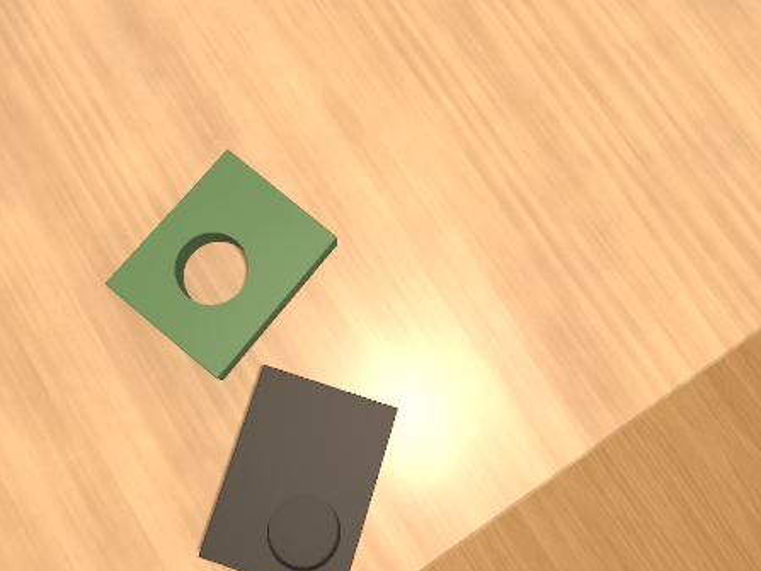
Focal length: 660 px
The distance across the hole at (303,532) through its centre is 3.0cm.
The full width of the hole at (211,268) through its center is 3.2cm.
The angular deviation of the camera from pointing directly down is 10 degrees.
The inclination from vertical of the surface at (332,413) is 90 degrees.
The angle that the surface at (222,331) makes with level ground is 0 degrees.
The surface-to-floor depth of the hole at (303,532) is 0.8cm.
